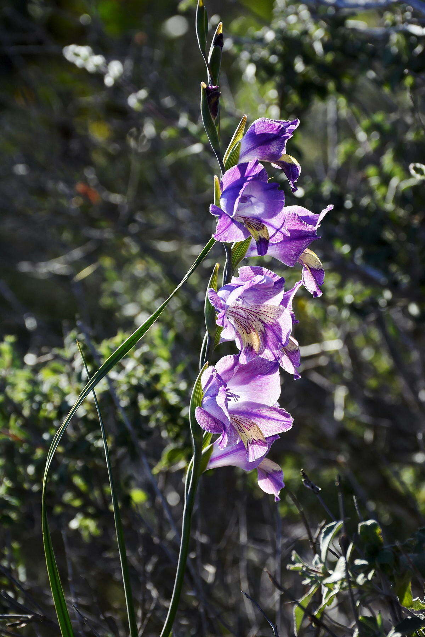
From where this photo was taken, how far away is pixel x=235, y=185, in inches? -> 15.4
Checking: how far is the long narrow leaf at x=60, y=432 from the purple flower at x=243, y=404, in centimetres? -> 10.3
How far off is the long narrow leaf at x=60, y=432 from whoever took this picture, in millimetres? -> 398
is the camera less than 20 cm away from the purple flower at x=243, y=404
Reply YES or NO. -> NO
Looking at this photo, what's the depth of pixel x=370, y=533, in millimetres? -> 441
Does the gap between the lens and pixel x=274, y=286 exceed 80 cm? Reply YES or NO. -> NO
